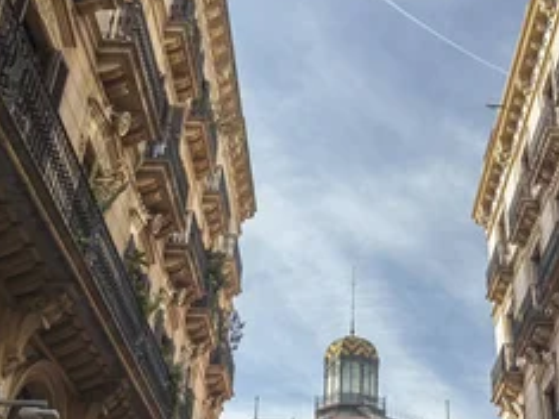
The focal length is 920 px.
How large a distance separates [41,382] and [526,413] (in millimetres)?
17597

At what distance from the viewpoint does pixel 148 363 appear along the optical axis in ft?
59.5

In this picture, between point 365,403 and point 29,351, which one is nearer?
point 29,351

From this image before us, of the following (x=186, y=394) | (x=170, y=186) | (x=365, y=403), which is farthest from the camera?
(x=365, y=403)

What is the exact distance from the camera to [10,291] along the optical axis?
1237 cm

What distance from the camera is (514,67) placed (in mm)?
29020

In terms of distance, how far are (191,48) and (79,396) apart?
943 cm

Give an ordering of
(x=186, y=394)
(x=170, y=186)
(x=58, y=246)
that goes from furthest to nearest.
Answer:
1. (x=186, y=394)
2. (x=170, y=186)
3. (x=58, y=246)

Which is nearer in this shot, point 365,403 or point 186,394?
point 186,394

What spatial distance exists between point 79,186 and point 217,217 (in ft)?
49.6

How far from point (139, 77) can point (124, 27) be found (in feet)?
3.05

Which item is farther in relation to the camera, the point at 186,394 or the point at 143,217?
the point at 186,394

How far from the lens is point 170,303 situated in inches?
916

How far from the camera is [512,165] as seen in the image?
1243 inches

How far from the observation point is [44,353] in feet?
46.1

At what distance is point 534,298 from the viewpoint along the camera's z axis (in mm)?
25284

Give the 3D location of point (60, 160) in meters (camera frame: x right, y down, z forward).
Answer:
(-2.95, -0.69, 13.05)

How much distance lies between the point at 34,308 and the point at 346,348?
58611 mm

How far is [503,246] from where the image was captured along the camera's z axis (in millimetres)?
31639

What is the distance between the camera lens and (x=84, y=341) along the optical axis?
14.1 m

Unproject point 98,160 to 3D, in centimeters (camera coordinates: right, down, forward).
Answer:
(-317, -89, 1692)

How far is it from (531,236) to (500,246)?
4643 millimetres

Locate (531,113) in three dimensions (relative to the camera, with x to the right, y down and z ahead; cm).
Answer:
(803, -306, 2845)
